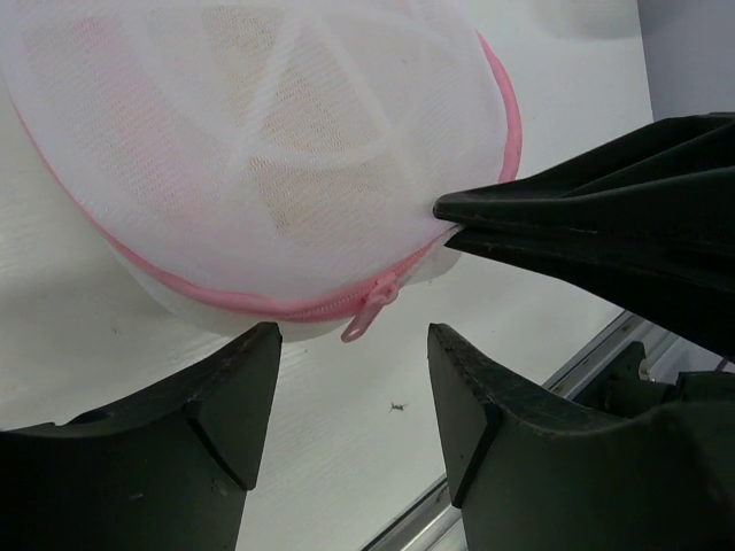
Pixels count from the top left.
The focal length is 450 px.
Question: Straight-line distance, the spot at [78, 109] to the tan-peach bra located at [311, 201]? [centimeters] Answer in a sentence.
Answer: The real-world distance between the spot at [78, 109] and the tan-peach bra located at [311, 201] is approximately 5.8 centimeters.

Question: Does the tan-peach bra located at [311, 201] fall at a range of less than 30 centimeters from the camera? Return a boolean.
Answer: True

Question: Determine whether the spot at [338, 136] or the spot at [185, 335] is closer to the camera. Answer in a sentence.
Answer: Comparing how far the spot at [338, 136] and the spot at [185, 335] are from the camera, the nearer is the spot at [338, 136].

Question: How much more depth does the spot at [412, 196] have than the spot at [78, 109]? [centimeters] Answer in a sentence.
Answer: The additional distance from the camera to the spot at [412, 196], beyond the spot at [78, 109], is 2.8 centimeters.

Question: What's the depth to the spot at [357, 253]? [centimeters] Answer in a sentence.
Answer: Seen from the camera, the spot at [357, 253] lies at a depth of 12.1 centimeters.

Question: Say the depth of the spot at [687, 526]. [centimeters] Answer in a sentence.
Answer: From the viewpoint of this photo, the spot at [687, 526] is 3.4 centimeters away.

Question: Let me know the depth of the spot at [171, 351]. [centimeters] Answer in a sentence.
Answer: The depth of the spot at [171, 351] is 21.6 centimeters.

Question: Distance of the spot at [412, 196] relative to the spot at [171, 351]? [centimeters] Answer in a sentence.
Answer: Between the spot at [171, 351] and the spot at [412, 196], the distance is 15.0 centimeters.

